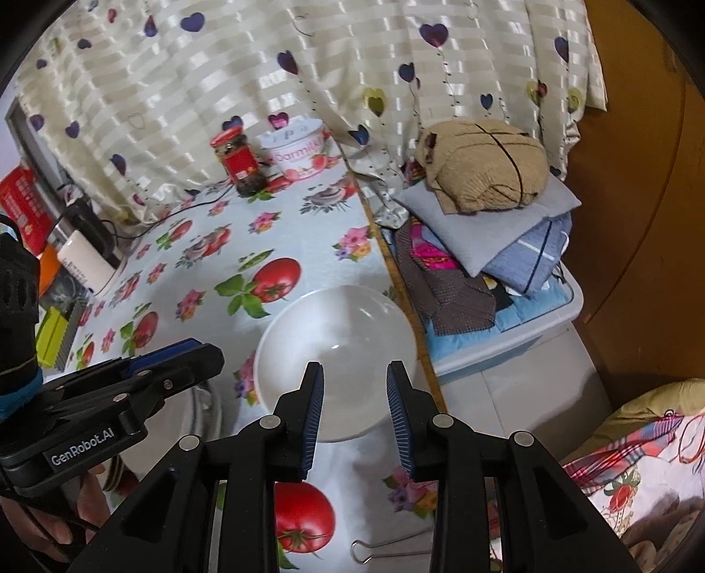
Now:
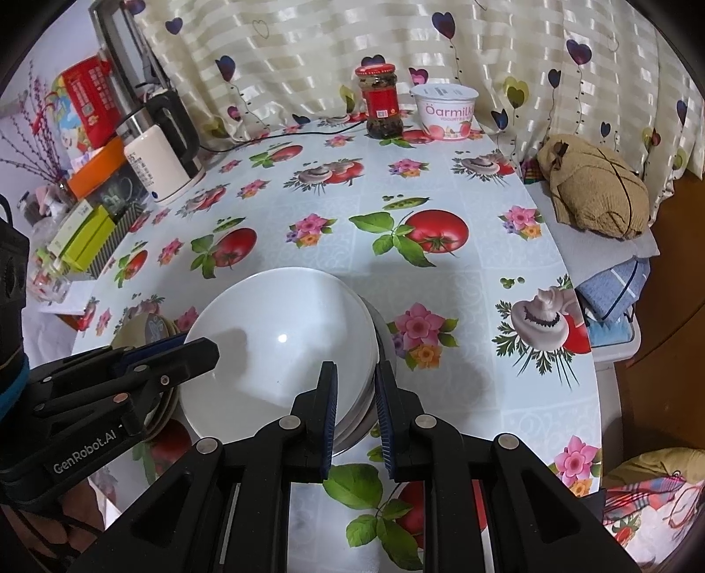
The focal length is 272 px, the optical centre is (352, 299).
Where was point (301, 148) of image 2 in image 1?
[191, 223]
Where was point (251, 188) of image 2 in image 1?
[155, 273]
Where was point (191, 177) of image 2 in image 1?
[115, 268]
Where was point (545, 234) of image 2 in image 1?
[374, 248]
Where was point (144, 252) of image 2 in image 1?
[92, 343]
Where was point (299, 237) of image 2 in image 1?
[183, 313]
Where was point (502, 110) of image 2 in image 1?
[359, 126]
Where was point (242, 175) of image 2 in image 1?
[150, 260]
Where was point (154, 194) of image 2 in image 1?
[91, 290]
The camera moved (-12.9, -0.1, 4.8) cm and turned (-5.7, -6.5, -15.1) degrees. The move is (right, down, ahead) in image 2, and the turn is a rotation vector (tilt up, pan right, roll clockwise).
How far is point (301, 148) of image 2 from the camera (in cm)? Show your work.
In image 1: (191, 223)
Lens distortion: too large to triangulate
Depth ≈ 44.7 cm
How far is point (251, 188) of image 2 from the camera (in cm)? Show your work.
In image 1: (155, 273)
Lens distortion: too large to triangulate
Depth ≈ 39.2 cm
